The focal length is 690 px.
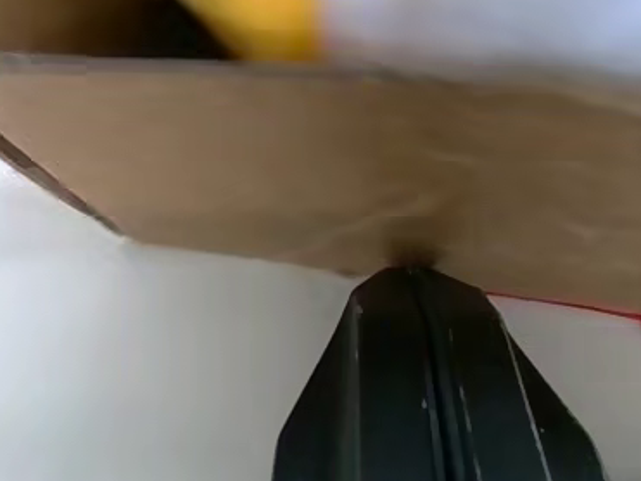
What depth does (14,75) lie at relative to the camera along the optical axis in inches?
2.59

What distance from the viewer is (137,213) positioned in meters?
0.103

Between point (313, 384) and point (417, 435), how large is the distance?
1.3 cm

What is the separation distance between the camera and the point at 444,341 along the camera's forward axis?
6.9 centimetres

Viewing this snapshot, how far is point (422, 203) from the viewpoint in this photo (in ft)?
0.254

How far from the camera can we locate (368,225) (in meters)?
0.086

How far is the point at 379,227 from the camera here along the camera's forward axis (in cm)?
8.6

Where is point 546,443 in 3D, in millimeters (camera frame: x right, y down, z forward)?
(21, 19, 60)

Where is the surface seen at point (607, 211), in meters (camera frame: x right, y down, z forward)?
(0.030, -0.003, 0.070)

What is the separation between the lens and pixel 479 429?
6.1 cm

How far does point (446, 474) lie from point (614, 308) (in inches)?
2.24

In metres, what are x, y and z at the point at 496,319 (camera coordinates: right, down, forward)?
(0.019, 0.008, 0.071)

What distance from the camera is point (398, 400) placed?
0.064m

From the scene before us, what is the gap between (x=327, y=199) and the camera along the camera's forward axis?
0.081 meters
